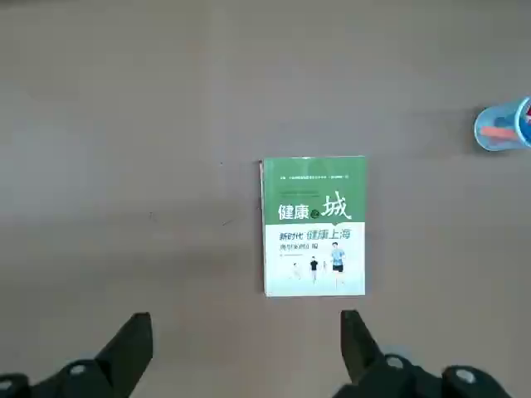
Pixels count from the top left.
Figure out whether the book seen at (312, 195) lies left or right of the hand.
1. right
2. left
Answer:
1
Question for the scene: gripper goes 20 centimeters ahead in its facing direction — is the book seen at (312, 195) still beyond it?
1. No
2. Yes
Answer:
2
